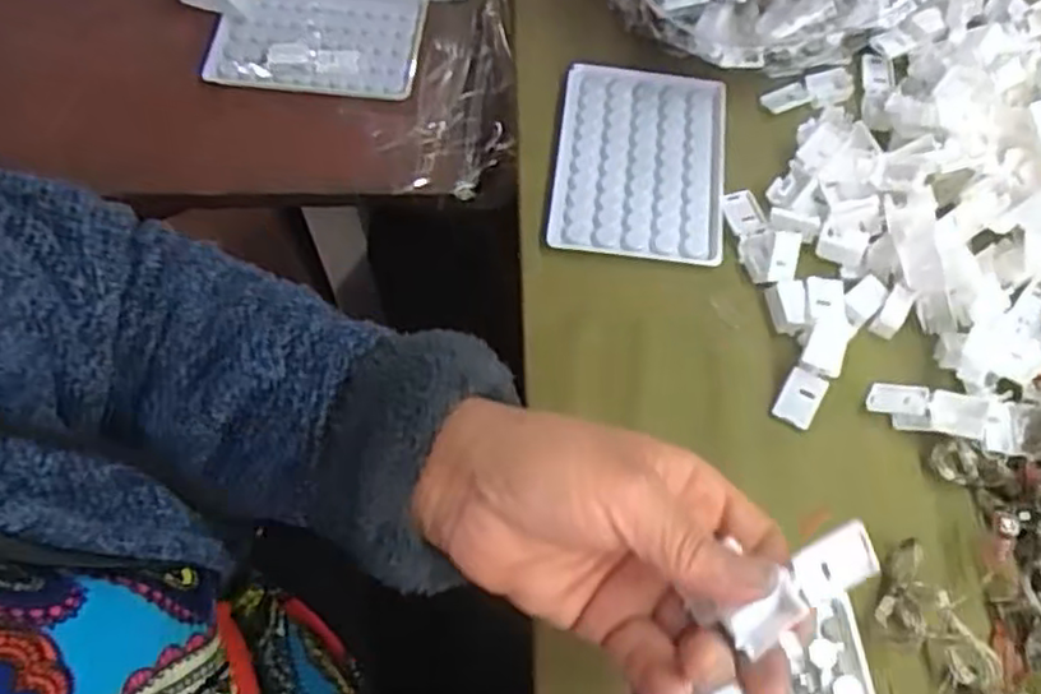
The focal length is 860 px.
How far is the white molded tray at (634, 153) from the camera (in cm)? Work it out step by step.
Opposite edges: (634, 70), (634, 259)
True size ~ 10.7 cm
Size in pixels = 259 - 70 = 189 px
Distance = focal length * true size / size in pixels = 860 * 10.7 / 189 = 48.7 cm
